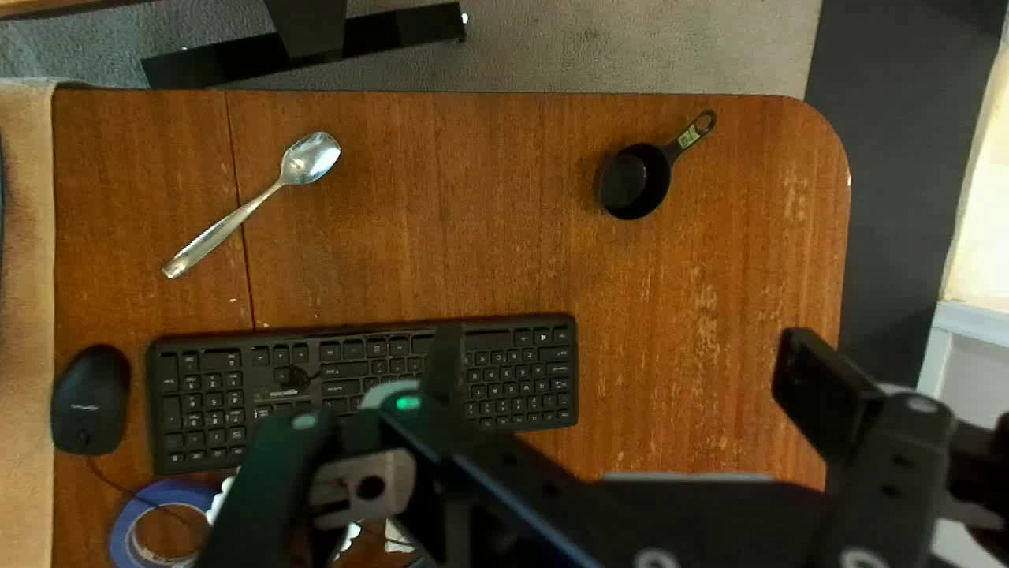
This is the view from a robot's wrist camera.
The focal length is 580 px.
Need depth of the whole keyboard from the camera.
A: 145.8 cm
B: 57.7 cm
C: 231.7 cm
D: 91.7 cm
B: 57.7 cm
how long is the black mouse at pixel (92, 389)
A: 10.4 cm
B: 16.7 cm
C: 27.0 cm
A: 10.4 cm
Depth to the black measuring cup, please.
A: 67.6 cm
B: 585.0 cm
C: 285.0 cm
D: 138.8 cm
A: 67.6 cm
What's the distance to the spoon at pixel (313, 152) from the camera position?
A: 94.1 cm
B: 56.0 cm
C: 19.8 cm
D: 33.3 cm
B: 56.0 cm
